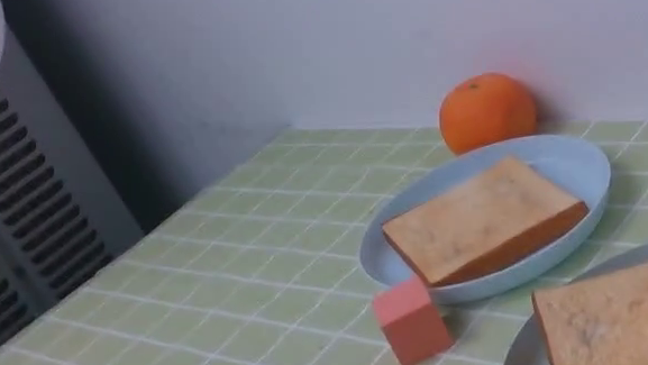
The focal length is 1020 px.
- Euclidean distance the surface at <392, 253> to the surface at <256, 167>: 13 inches.
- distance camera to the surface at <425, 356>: 24 inches.
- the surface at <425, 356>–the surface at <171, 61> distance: 26 inches.
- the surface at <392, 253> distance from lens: 29 inches.
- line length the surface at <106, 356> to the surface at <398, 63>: 14 inches.
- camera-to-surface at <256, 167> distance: 40 inches.
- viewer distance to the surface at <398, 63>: 36 inches.
